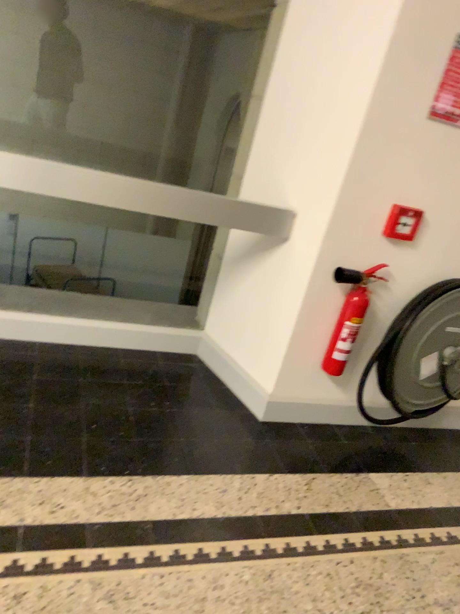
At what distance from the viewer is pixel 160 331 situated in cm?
273

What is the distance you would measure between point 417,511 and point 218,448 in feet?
2.80

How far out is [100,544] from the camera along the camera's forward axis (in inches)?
62.1

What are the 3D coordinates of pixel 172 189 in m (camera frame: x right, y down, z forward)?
(-0.23, -0.46, 2.01)

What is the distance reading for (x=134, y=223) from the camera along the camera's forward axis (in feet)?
8.13

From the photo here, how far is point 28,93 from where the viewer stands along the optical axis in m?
2.07

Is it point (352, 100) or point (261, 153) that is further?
point (261, 153)

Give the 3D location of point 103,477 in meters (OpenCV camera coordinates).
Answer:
(-0.46, 0.61, 1.82)

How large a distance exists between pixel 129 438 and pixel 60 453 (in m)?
0.28

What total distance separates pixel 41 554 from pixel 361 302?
1513mm

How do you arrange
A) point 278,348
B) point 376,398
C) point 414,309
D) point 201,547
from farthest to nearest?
point 376,398 > point 278,348 > point 414,309 > point 201,547

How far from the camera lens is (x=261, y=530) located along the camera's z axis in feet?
5.87

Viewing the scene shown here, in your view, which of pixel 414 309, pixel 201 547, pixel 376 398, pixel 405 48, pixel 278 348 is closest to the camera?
pixel 201 547

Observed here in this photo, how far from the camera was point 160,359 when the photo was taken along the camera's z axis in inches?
104

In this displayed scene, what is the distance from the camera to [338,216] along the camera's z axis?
81.0 inches

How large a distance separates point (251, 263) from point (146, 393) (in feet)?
2.59

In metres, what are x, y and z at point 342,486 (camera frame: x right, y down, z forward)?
(0.46, 0.75, 2.11)

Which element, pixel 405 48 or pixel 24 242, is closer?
pixel 405 48

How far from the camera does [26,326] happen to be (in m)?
2.48

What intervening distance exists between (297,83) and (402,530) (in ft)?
6.12

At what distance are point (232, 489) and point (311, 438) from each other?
0.57 metres

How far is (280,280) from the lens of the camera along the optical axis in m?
2.30
